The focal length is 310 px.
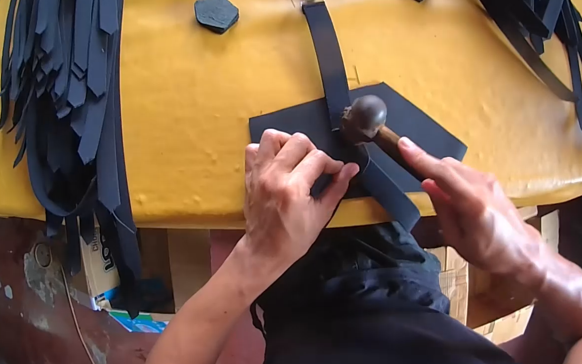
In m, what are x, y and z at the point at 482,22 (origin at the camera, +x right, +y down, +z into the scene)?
(0.237, -0.197, 0.289)

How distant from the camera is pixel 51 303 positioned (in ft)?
3.591

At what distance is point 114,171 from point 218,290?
165 millimetres

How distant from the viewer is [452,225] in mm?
221

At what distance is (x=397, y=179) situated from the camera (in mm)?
297

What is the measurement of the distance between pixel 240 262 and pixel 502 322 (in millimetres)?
1039

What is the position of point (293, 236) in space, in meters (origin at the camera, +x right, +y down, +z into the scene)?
(0.002, 0.046, 0.255)

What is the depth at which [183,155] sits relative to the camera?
1.013 feet

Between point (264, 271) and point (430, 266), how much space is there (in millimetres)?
324

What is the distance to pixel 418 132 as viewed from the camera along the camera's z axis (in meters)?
0.297

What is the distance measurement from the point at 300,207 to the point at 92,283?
3.228 ft

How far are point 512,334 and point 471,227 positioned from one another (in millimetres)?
1081

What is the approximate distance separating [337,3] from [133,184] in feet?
0.991

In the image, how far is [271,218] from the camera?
25.4 centimetres

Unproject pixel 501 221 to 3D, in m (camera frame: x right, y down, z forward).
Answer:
(0.162, 0.033, 0.196)

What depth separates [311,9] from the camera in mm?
289

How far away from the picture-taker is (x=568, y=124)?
0.277 metres

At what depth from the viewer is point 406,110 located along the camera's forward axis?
0.975 feet
